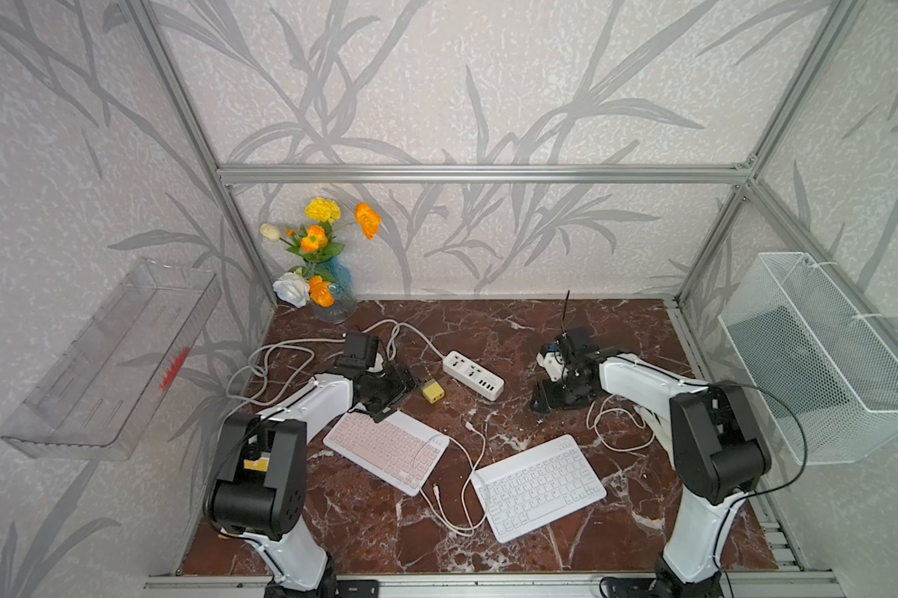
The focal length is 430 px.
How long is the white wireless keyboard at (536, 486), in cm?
25.3
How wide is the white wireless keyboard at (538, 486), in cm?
14.8
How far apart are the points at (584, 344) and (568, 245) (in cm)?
43.2
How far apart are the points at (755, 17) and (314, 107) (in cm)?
83.8
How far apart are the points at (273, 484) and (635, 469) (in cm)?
73.6
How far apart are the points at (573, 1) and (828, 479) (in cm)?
97.5
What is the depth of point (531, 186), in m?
1.013
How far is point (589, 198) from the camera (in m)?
1.047
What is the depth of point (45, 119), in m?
0.593
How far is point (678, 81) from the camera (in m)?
0.843
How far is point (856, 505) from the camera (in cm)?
73.6
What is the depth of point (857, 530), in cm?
73.3
